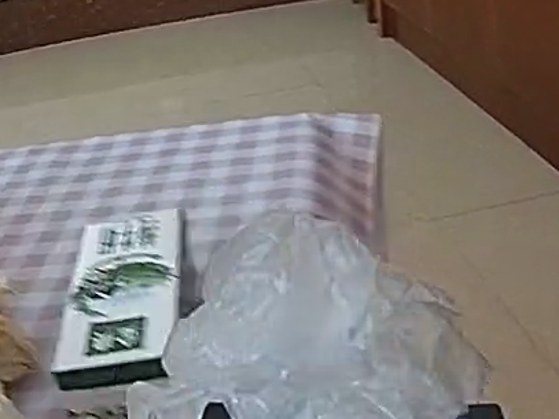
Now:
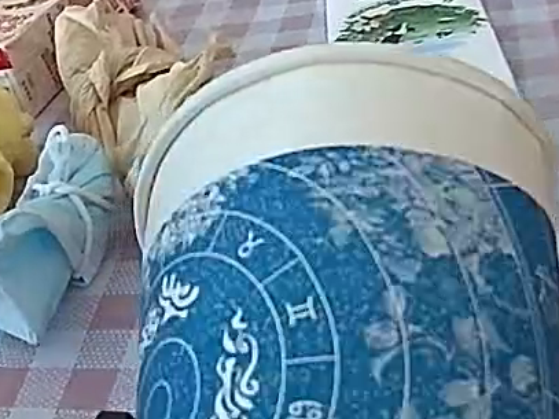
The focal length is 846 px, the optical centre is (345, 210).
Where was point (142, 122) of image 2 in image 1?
out of view
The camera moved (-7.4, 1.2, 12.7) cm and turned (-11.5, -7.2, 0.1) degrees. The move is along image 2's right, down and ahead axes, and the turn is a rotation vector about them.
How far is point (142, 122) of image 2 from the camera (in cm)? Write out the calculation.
In image 1: out of view, so can't triangulate
Estimated depth ≈ 26.0 cm
